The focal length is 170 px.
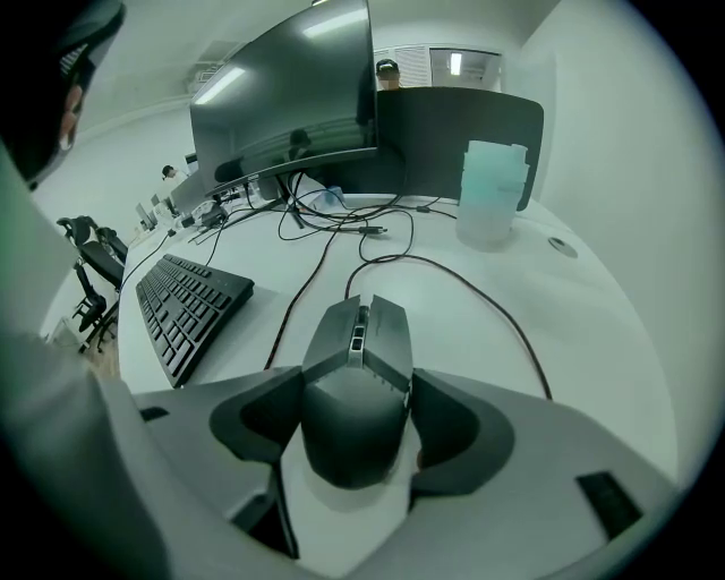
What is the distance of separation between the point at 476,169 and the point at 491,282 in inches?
5.17

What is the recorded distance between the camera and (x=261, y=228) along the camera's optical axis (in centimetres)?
34.6

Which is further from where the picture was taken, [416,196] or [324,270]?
[416,196]

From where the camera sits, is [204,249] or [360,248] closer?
[360,248]

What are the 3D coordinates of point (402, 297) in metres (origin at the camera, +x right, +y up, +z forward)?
(0.040, -0.011, 0.164)

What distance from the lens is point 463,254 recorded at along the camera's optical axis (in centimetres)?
20.4

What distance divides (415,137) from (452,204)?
0.17 metres

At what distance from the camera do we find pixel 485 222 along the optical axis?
17.7 cm

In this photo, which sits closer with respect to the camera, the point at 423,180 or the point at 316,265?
the point at 316,265

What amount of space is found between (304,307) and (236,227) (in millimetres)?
418

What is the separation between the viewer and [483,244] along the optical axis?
199 mm

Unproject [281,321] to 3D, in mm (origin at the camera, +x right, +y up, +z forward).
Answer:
(-78, -34, 155)

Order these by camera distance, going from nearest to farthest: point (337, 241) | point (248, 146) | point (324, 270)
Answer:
point (324, 270)
point (337, 241)
point (248, 146)

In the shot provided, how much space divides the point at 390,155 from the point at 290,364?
1.407 ft

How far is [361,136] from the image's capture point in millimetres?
229

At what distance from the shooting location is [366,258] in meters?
0.22

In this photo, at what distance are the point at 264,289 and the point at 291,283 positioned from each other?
1.41 inches

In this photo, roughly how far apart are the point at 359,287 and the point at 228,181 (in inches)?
20.67

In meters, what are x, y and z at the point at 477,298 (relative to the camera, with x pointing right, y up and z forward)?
(0.115, -0.012, 0.151)

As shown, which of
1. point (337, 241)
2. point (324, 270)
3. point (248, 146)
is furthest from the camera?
point (248, 146)

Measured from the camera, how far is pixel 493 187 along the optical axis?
0.483 ft

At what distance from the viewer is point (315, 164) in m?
0.28

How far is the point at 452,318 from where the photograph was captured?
140 millimetres
